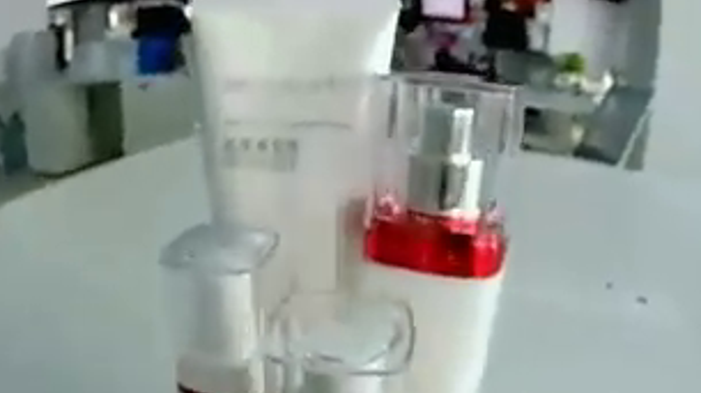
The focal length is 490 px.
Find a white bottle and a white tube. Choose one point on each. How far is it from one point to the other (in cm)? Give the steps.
White bottle: pixel (449, 129), depth: about 11.6 cm
White tube: pixel (290, 60), depth: about 12.6 cm
Offset in the image plane: about 4.6 cm
Depth offset = 12.6 - 11.6 = 1.0 cm
Distance = sqrt(offset in the image plane^2 + depth offset^2) = sqrt(4.6^2 + 1.0^2) = 4.7 cm
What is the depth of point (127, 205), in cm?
51.8
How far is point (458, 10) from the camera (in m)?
4.11
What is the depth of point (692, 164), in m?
2.04
